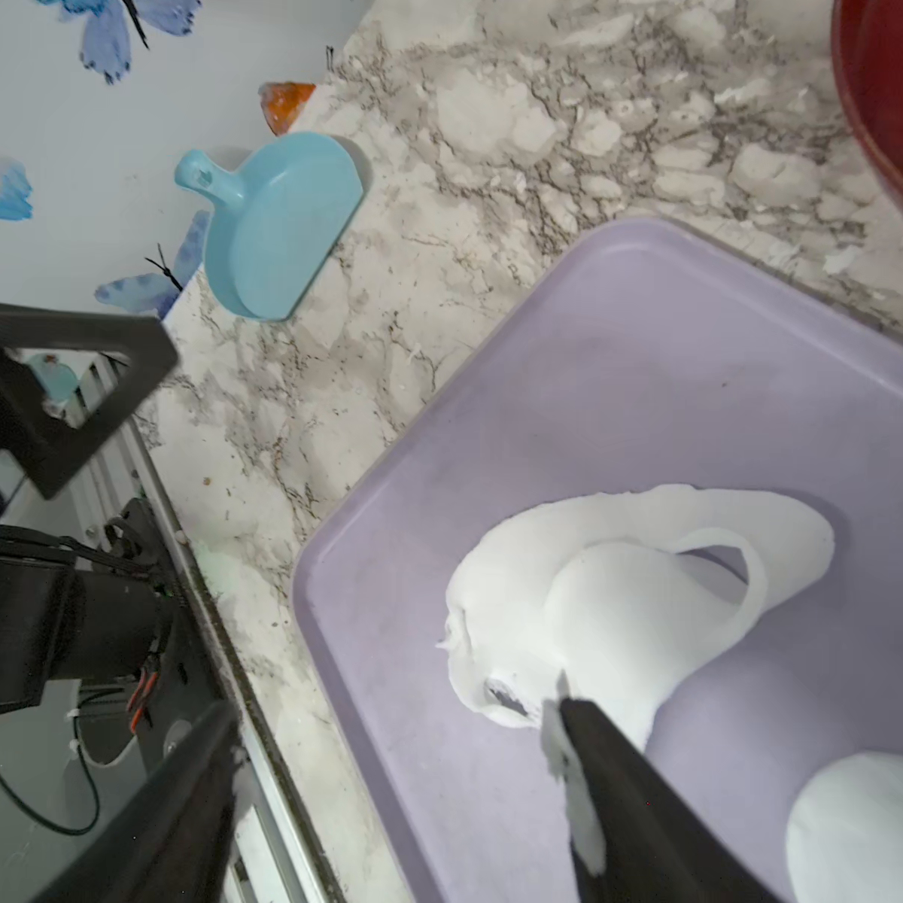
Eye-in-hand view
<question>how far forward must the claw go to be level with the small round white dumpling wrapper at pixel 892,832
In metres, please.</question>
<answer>0.027</answer>
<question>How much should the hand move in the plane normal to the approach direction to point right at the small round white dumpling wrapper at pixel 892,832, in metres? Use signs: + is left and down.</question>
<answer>-0.153, 0.078</answer>
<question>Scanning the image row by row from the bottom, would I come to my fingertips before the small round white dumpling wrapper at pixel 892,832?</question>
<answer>no</answer>
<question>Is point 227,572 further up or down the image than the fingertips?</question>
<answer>up</answer>
